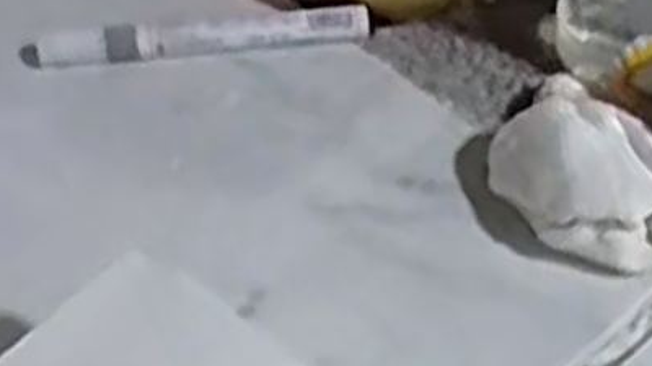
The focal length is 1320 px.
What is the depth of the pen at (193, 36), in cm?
57.2
